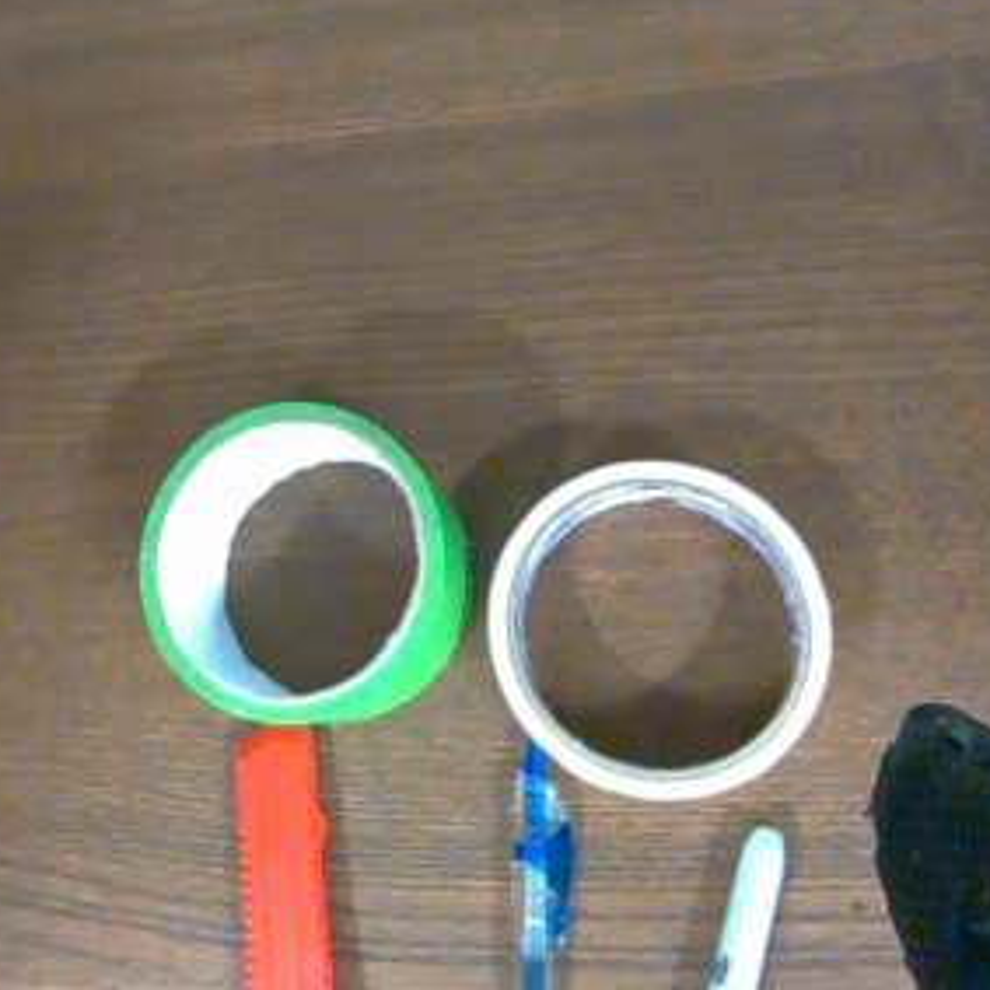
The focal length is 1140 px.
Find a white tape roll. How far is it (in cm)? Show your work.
Pixel: (641, 481)
Endpoints: (491, 631), (830, 631)
Size in pixels = 830 - 491 = 339 px
Actual size: about 9.0 cm
Depth = focal length * actual size / size in pixels = 1140 * 9.0 / 339 = 30.3 cm
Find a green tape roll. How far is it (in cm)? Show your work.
Pixel: (271, 442)
Endpoints: (304, 404), (304, 722)
Size in pixels = 722 - 404 = 318 px
Actual size: about 8.9 cm
Depth = focal length * actual size / size in pixels = 1140 * 8.9 / 318 = 31.9 cm
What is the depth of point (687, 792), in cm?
30.2
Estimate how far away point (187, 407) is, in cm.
40.4
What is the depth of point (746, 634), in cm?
32.8
